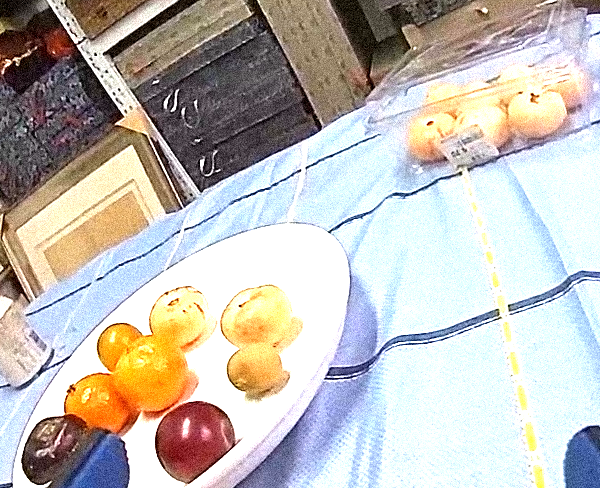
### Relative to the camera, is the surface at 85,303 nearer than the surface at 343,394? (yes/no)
No

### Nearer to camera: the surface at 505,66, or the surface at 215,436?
The surface at 215,436

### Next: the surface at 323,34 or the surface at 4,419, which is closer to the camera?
The surface at 4,419

